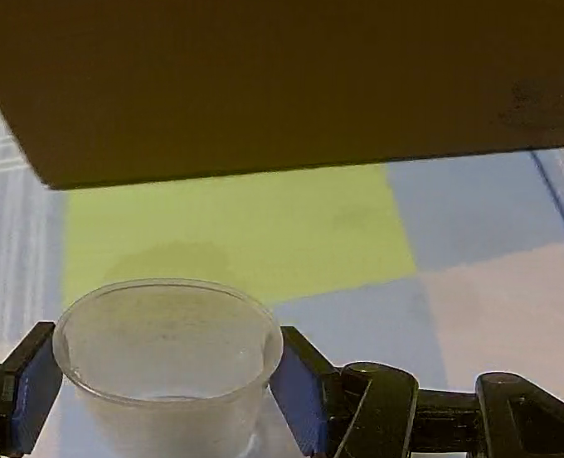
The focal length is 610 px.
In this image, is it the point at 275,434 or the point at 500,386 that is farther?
the point at 275,434

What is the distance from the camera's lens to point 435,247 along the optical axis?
0.26 metres

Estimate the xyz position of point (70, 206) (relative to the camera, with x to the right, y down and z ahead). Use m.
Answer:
(-0.099, -0.010, 0.282)

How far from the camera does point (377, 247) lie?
0.26 m

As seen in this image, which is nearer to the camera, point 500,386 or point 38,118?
point 500,386

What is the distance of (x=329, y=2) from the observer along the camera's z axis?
20.5cm

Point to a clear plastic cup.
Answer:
(168, 372)

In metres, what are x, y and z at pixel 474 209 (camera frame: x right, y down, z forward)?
(0.086, -0.008, 0.268)

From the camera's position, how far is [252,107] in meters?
0.25

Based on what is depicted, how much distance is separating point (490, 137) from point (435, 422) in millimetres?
207

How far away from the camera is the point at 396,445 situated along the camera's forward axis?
0.255ft

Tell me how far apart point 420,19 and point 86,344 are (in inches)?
6.30

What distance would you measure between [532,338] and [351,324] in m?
0.07

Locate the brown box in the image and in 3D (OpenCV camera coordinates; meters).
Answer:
(334, 82), at (0.022, -0.057, 0.239)

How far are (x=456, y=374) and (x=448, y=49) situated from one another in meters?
0.12

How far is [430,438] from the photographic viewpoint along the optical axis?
94 mm

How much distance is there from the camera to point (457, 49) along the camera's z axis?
227 millimetres

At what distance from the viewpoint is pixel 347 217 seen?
27.0 centimetres

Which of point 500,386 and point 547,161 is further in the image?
point 547,161
